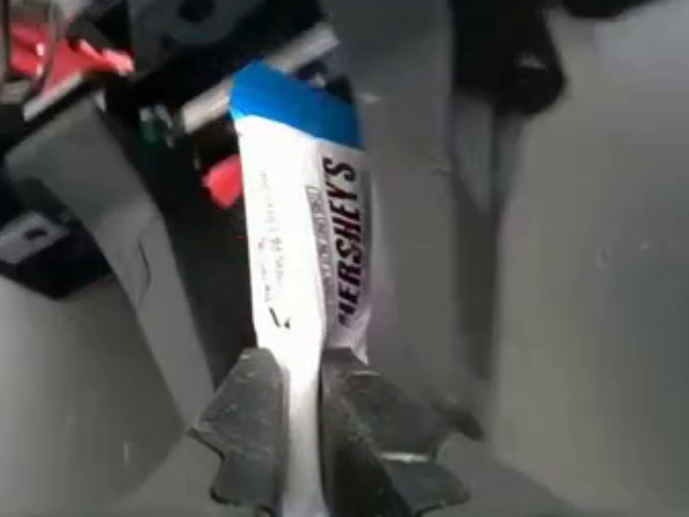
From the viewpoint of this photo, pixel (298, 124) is 0.12 m away.
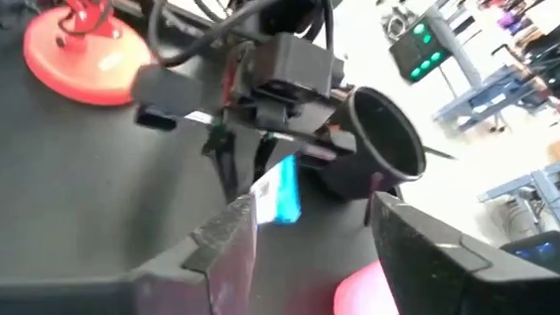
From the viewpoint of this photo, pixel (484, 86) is 3.06 m away.
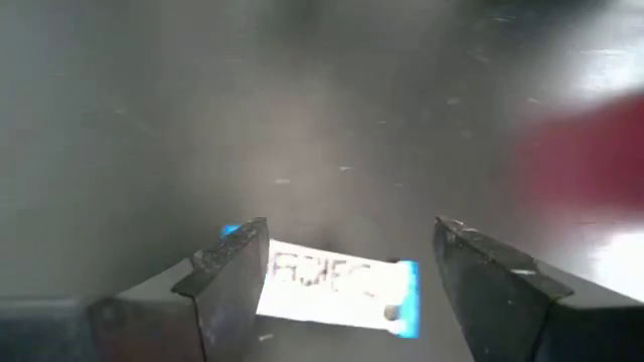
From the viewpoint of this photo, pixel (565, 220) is 0.20 m away.
